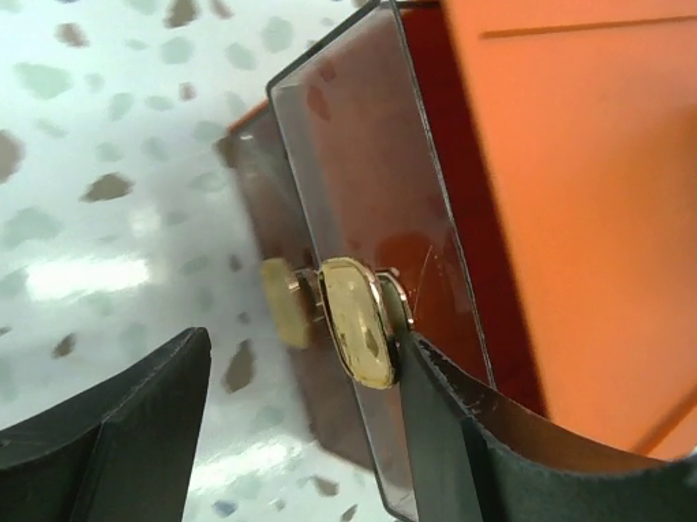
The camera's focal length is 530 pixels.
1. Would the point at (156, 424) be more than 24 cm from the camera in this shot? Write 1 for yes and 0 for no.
0
